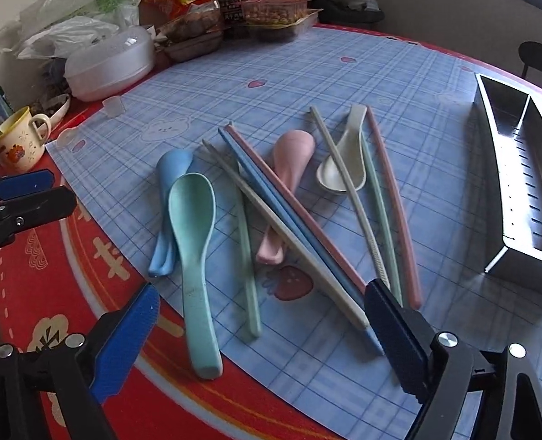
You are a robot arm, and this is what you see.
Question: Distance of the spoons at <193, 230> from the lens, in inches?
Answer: 7.6 inches

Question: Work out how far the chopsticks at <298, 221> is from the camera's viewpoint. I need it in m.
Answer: 0.183 meters

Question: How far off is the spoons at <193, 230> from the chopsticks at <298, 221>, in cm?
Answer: 7.3 centimeters

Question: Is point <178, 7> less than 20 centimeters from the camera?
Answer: no

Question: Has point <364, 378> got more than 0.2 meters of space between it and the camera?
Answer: no

